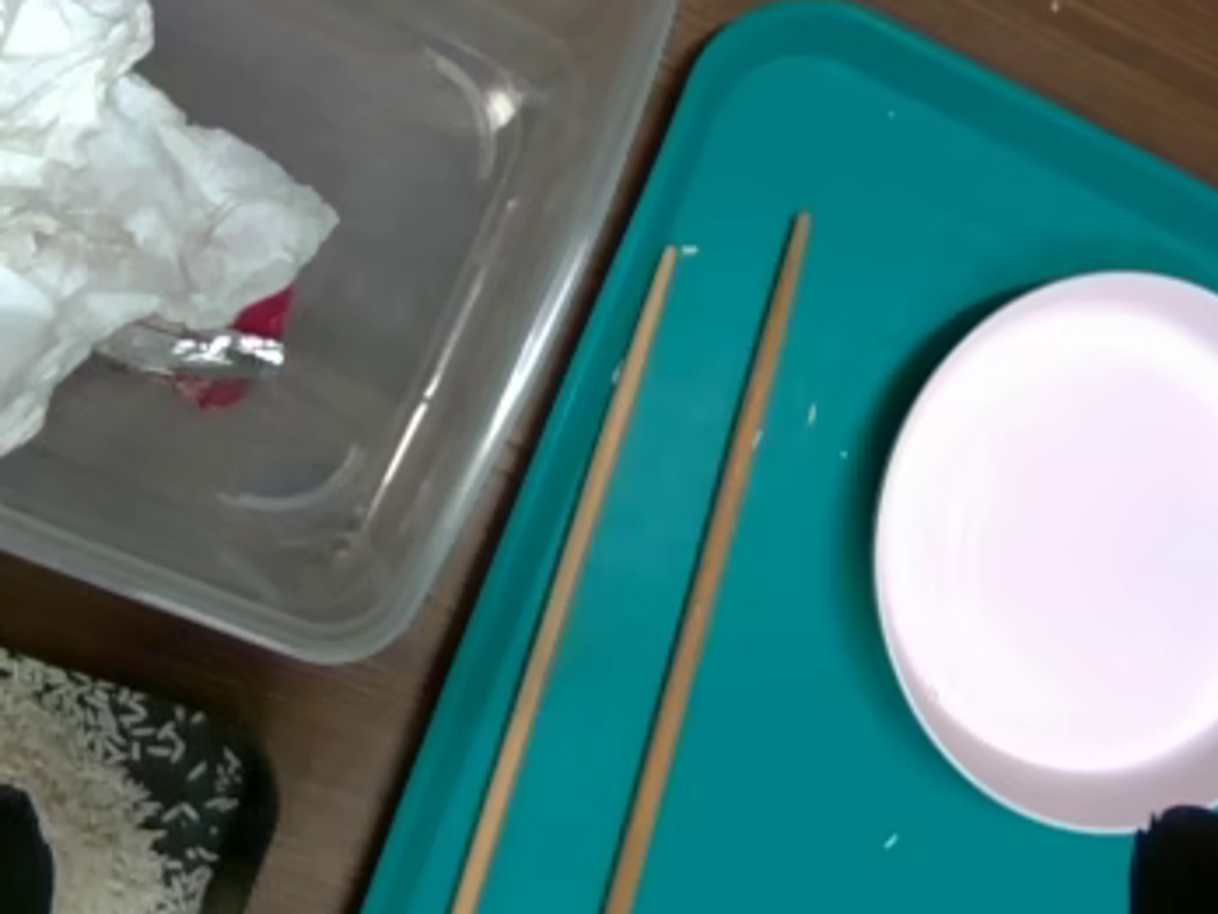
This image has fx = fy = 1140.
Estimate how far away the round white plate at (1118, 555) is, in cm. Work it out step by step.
Real size ≈ 18.7 cm
Edges: (1116, 274), (1116, 831)
Size in the image = 831 − 274 = 557 px
Depth = focal length × real size ÷ size in the image = 1140 × 18.7 ÷ 557 = 38.3 cm
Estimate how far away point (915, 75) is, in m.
0.378
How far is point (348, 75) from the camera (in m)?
0.340
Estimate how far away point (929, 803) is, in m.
0.380
